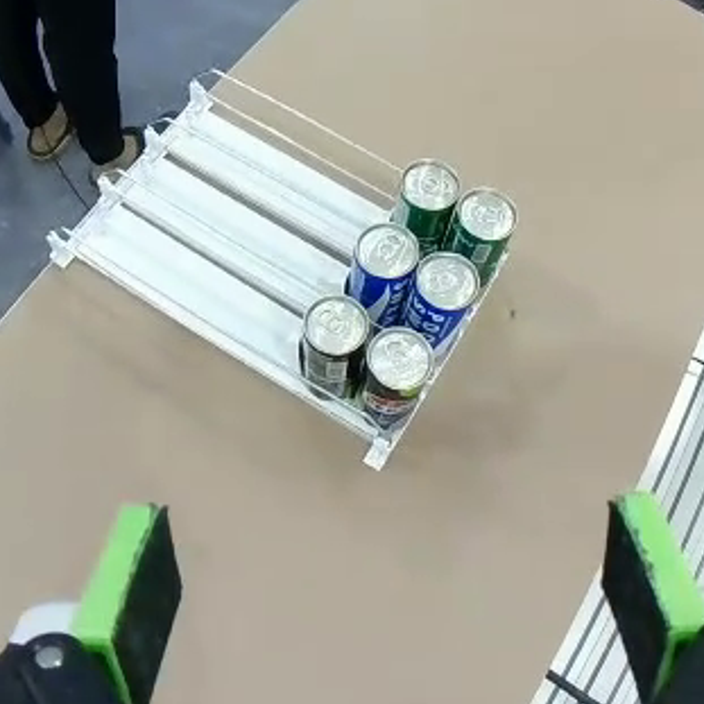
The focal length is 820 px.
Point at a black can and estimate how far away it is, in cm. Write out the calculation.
Pixel: (336, 322)
Edge pixels: (299, 343), (365, 350)
Size in the image = √((365 - 299)² + (350 - 343)²) = 66 px
Actual size ≈ 5.1 cm
Depth = focal length · actual size / size in the image = 820 · 5.1 / 66 = 63.4 cm
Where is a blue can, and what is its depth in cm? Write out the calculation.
Pixel: (385, 252)
Edge pixels: (352, 267), (410, 281)
Size in the image = √((410 - 352)² + (281 - 267)²) = 60 px
Actual size ≈ 4.6 cm
Depth = focal length · actual size / size in the image = 820 · 4.6 / 60 = 62.9 cm
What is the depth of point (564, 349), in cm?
78.6
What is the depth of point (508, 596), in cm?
66.7
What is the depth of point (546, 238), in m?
0.842
